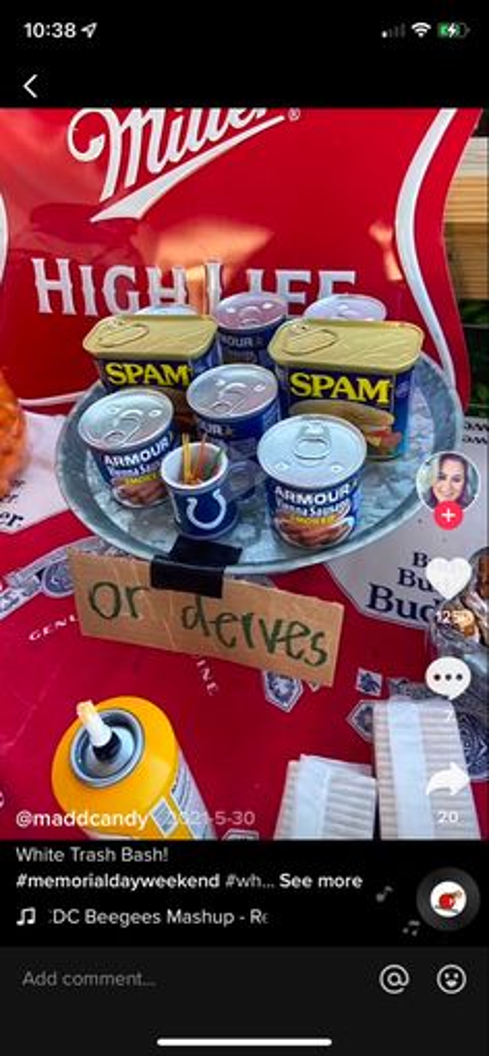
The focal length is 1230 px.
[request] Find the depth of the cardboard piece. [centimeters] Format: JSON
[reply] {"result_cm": 76.7}
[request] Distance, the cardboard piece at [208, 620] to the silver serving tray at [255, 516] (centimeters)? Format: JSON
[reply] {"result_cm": 8.2}
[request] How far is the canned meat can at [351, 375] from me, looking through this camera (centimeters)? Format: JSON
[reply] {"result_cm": 76.1}
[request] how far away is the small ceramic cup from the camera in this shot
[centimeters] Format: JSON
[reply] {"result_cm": 76.5}
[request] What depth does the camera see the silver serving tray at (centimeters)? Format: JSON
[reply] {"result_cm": 80.8}
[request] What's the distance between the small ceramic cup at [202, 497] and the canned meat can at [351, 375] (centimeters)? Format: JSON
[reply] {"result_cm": 11.9}
